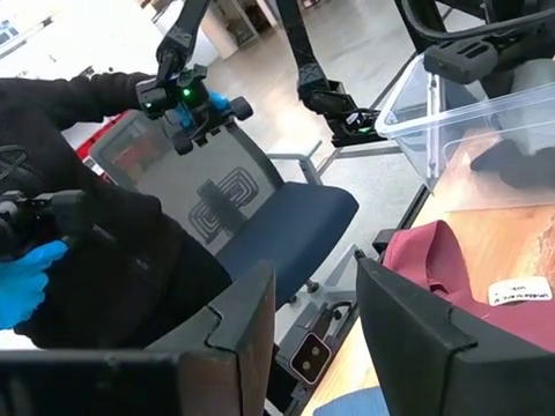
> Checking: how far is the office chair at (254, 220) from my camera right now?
58.9 inches
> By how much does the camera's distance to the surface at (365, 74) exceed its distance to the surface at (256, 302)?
136.6 inches
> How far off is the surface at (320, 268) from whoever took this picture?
69.1 inches
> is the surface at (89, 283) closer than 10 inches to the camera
no
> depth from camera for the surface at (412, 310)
2.8 inches
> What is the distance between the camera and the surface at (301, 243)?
46.1 inches
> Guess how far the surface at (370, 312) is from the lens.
3.6 inches
